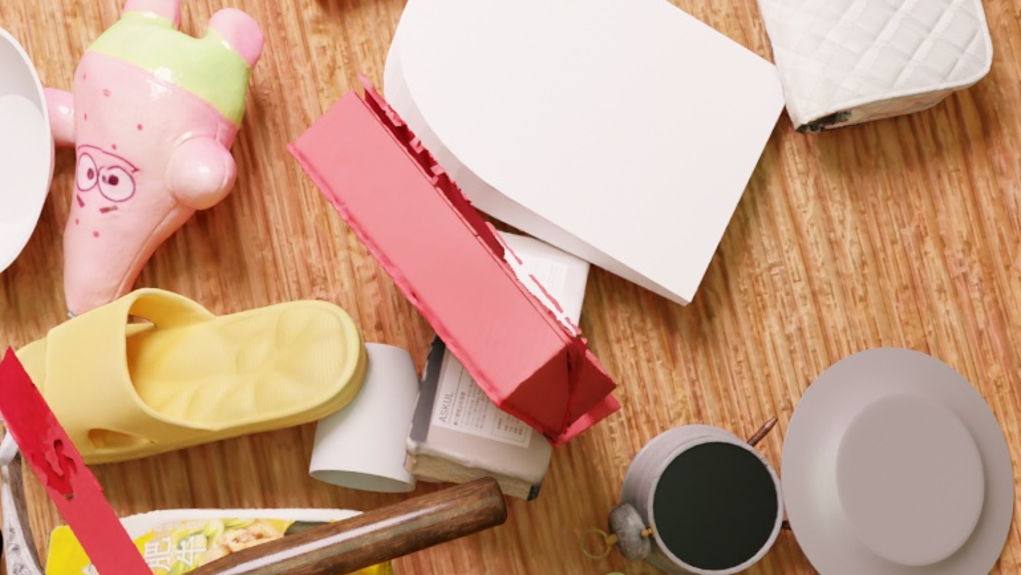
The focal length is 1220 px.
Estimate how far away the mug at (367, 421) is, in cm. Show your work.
Endpoints: (368, 343), (367, 492)
Real size: about 10.1 cm
Size in the image = sqrt((368 - 367)^2 + (492 - 343)^2) = 149 px
Depth = focal length * real size / size in the image = 1220 * 10.1 / 149 = 82.7 cm
